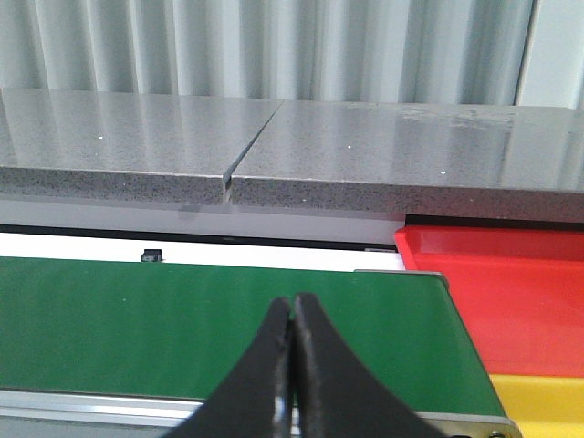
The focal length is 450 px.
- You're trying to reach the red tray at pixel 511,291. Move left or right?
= right
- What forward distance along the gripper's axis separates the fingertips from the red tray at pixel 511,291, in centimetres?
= 32.8
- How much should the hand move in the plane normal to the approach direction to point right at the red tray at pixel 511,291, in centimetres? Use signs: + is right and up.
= (23.3, -18.4)
